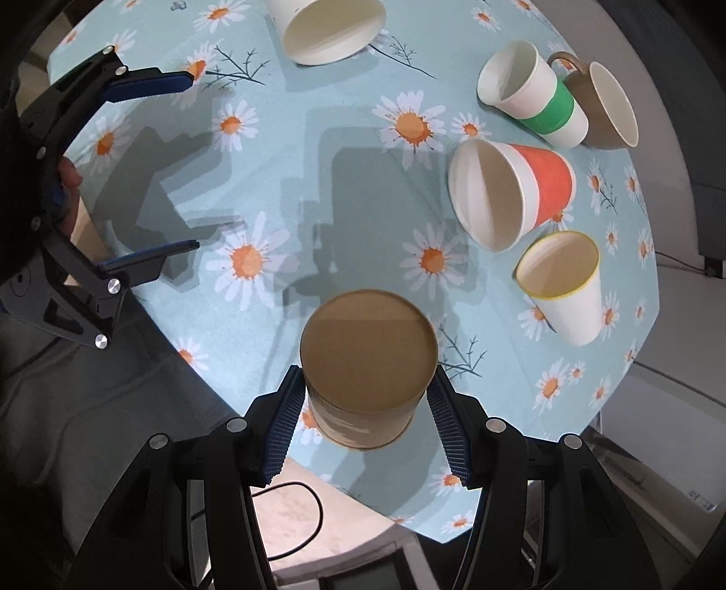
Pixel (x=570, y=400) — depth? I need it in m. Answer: 0.277 m, roughly.
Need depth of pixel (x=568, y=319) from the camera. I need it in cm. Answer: Depth: 18.1 cm.
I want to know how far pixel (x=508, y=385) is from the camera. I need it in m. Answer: Pixel (x=508, y=385) sits about 0.243 m away.
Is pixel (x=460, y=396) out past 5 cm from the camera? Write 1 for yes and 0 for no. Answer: 1
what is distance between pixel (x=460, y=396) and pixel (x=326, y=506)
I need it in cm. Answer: Roughly 62.8 cm.
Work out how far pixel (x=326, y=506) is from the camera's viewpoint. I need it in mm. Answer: Approximately 521 mm.
